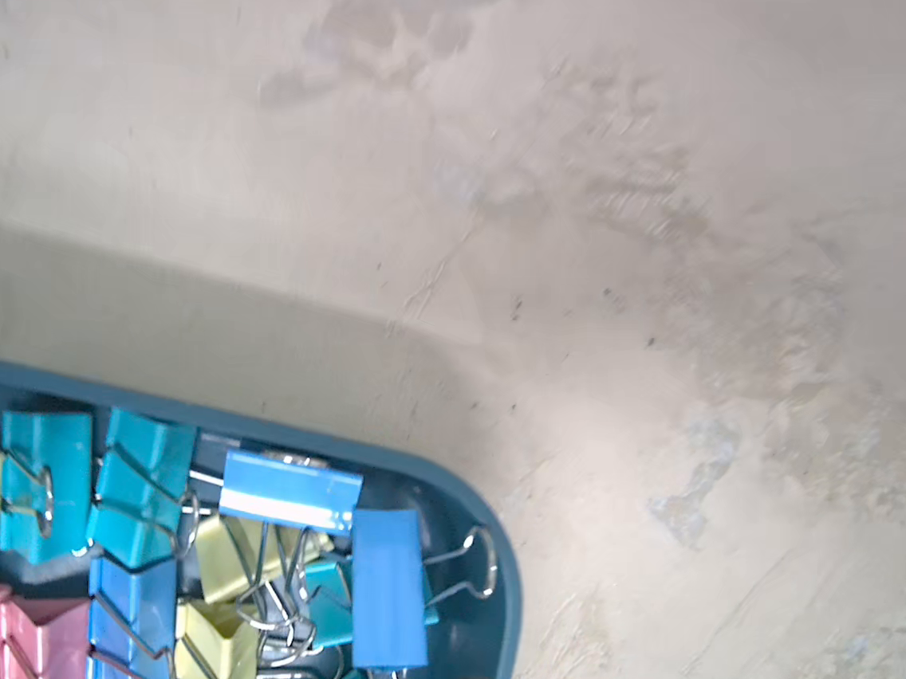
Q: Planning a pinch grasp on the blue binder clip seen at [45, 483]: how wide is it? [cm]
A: 3.5
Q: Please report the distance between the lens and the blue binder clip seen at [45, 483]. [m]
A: 0.203
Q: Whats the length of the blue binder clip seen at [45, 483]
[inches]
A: 2.1
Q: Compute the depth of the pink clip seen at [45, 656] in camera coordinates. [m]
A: 0.201
